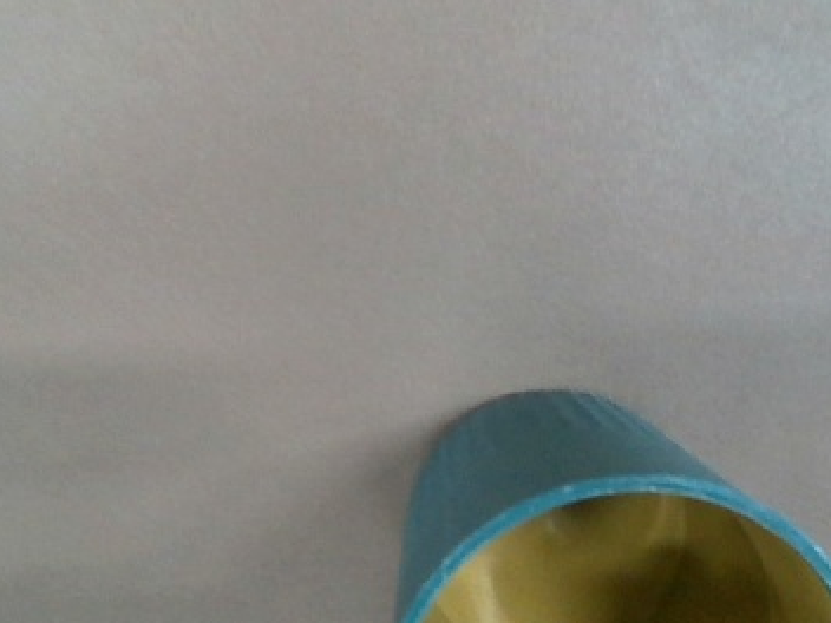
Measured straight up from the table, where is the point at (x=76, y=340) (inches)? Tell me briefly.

The point at (x=76, y=340) is 0.0 in above the table.

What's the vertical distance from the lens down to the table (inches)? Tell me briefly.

The lens's height over the table is 9.4 in.

